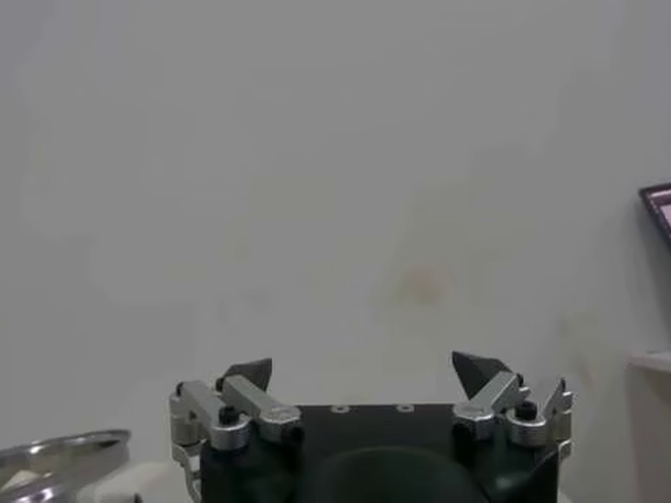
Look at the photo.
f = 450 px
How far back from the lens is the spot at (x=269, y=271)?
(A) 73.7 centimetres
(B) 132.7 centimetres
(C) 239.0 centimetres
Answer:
A
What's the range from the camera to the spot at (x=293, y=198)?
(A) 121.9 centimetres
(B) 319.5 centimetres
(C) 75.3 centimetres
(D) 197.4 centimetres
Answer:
C
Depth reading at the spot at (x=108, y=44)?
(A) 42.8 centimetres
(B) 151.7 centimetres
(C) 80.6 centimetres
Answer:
C
